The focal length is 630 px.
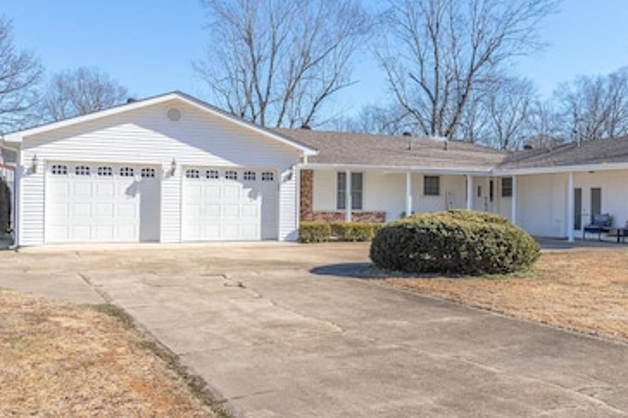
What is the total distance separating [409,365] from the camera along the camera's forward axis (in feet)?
19.1

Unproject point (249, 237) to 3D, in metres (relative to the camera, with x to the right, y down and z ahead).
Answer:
(-2.00, 0.88, 20.02)

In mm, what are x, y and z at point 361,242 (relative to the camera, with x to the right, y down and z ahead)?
(1571, 1093, 20656)

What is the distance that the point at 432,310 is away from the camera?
336 inches

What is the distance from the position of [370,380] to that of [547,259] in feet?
33.9

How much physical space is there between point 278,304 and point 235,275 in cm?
311

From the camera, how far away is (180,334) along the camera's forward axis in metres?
7.09

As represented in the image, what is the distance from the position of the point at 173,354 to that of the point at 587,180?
19.0m

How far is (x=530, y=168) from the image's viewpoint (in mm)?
21925

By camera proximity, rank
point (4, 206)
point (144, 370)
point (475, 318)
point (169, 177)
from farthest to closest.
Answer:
point (4, 206), point (169, 177), point (475, 318), point (144, 370)

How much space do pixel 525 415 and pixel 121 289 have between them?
736 cm

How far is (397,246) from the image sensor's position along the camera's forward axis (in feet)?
38.4

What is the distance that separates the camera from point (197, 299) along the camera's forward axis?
931 centimetres

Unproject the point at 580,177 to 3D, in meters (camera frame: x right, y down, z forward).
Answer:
(9.45, -1.12, 21.86)

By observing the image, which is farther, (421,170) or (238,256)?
(421,170)

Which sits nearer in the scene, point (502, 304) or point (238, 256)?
point (502, 304)

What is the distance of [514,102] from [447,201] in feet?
80.7

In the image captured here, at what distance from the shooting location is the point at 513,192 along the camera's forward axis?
2447cm

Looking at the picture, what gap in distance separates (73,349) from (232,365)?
1.62 metres

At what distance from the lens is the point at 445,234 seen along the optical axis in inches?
438

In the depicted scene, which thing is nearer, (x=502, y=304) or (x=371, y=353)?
(x=371, y=353)

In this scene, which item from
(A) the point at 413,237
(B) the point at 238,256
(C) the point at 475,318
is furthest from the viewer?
(B) the point at 238,256

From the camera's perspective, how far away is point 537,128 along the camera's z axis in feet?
154
